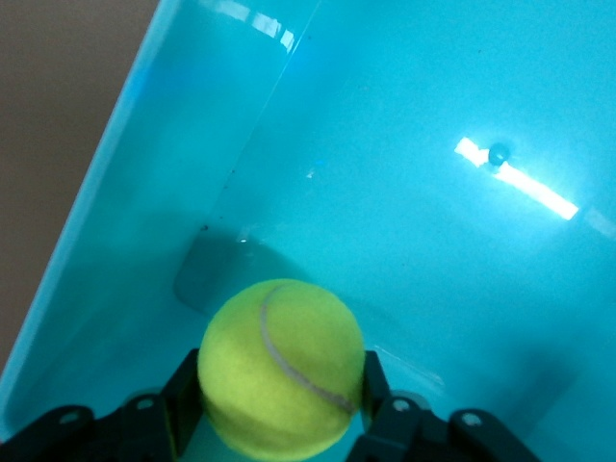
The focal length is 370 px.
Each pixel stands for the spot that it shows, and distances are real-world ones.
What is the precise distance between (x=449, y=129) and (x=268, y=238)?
104 millimetres

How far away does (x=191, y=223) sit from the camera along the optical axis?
178 millimetres

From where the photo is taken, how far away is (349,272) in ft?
0.64

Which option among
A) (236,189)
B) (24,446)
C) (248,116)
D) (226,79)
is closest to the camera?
(24,446)

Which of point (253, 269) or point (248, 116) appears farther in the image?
point (253, 269)

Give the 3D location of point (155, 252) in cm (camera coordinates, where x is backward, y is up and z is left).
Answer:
(-15.6, -0.8, 6.5)

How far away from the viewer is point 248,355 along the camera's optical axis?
0.381 ft

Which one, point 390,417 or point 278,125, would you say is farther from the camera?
point 278,125

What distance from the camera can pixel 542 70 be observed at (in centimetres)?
16.9

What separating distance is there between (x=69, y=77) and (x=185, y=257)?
0.10m

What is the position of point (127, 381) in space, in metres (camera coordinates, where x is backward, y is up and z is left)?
(-0.149, -0.060, 0.074)

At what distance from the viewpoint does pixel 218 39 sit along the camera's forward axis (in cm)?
10.9

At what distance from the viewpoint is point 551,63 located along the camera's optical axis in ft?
0.55

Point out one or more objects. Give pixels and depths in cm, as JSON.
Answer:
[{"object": "ball", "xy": [282, 378], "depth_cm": 11.2}]

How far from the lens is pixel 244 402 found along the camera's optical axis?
11.3cm

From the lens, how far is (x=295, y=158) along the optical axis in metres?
0.18

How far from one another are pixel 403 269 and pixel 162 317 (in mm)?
126

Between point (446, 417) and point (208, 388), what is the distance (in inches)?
6.13
